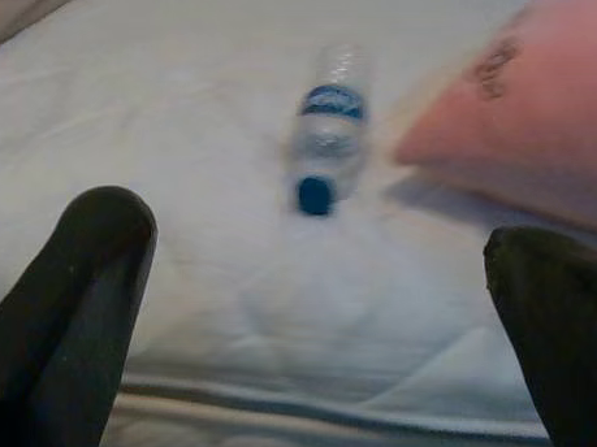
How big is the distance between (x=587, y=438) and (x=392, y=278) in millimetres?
279

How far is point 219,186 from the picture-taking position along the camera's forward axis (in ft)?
1.344

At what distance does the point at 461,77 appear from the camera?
0.371m

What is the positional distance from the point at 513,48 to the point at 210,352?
11.15 inches

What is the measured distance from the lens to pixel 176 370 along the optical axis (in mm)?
335

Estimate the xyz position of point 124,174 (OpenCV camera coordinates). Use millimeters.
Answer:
(-137, -38, 411)

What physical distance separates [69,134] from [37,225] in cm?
12.4

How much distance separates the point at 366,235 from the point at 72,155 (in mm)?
247

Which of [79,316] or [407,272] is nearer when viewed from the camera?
[79,316]

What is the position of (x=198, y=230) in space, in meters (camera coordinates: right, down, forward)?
(-0.071, 0.005, 0.373)

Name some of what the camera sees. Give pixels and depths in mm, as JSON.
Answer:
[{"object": "bottle", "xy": [327, 126], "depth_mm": 410}]

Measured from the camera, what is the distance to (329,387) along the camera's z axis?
334 millimetres

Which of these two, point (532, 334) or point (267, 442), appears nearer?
point (532, 334)

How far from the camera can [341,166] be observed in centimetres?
42.4

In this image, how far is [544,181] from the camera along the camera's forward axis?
1.089 ft

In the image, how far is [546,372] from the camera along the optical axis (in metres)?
0.086

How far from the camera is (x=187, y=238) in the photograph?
36.9 cm
